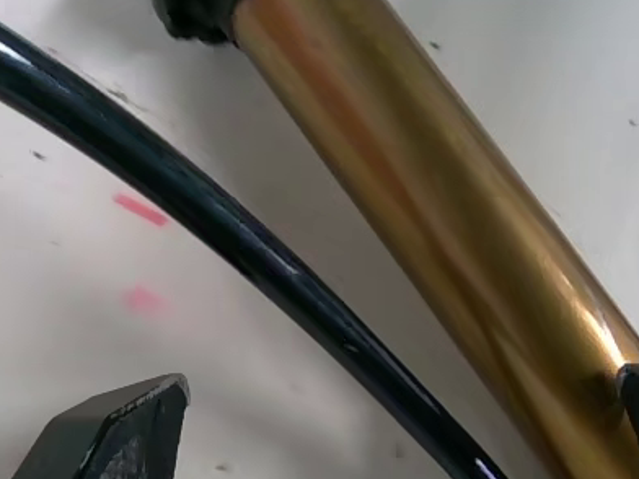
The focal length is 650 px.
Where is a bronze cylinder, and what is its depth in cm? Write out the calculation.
Location: (497, 271)
Edge pixels: (419, 288), (537, 201)
Apparent span = sqrt((537 - 419)**2 + (288 - 201)**2) = 147 px
Physical span ~ 2.6 cm
Distance from the camera = focal length * physical span / apparent span = 650 * 2.6 / 147 = 11.5 cm
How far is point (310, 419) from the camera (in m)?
0.12
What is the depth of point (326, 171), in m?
0.13
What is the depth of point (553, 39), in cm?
15.9
